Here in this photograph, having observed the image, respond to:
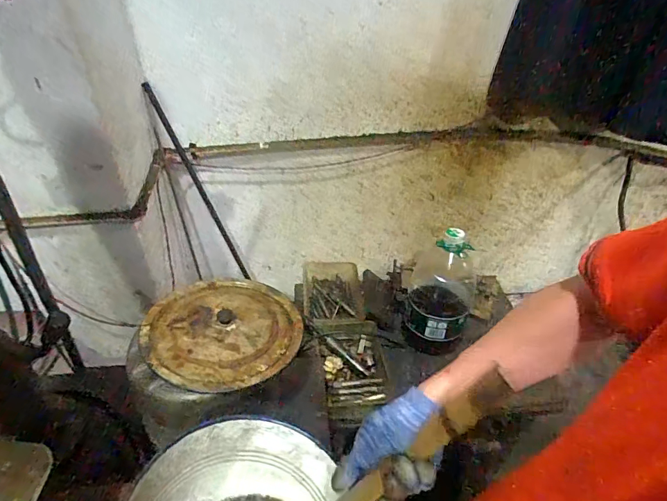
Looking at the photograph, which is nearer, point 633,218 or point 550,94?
point 550,94

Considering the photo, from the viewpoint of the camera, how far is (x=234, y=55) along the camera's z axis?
965 millimetres

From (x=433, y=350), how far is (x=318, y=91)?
2.531 feet

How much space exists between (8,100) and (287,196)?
699 mm

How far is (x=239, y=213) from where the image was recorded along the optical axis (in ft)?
4.173

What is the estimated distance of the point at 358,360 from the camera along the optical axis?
40.62 inches

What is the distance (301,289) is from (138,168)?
1.969ft

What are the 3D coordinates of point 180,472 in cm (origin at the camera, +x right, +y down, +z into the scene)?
(-18.0, 26.2, 47.3)

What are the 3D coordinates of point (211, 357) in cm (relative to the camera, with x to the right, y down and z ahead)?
(-18.5, 16.1, 60.8)

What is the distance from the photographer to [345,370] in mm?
1020

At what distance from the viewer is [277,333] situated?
669 mm

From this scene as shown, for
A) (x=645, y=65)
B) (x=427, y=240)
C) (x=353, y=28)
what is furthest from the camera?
(x=427, y=240)

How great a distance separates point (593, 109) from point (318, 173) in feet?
2.666

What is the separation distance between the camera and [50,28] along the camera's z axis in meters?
0.674

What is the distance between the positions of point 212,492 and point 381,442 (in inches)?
11.04

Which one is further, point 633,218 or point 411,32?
point 633,218

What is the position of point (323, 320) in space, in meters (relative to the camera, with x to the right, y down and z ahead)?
(-0.028, 0.194, 1.107)

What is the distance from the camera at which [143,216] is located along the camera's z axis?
98.9cm

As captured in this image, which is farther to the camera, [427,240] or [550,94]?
[427,240]

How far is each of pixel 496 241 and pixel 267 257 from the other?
84.1 centimetres

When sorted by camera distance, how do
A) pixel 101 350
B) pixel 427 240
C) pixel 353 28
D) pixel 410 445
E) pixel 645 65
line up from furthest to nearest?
pixel 427 240 → pixel 101 350 → pixel 645 65 → pixel 353 28 → pixel 410 445

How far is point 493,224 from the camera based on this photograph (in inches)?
56.87

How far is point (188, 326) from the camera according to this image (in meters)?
0.650
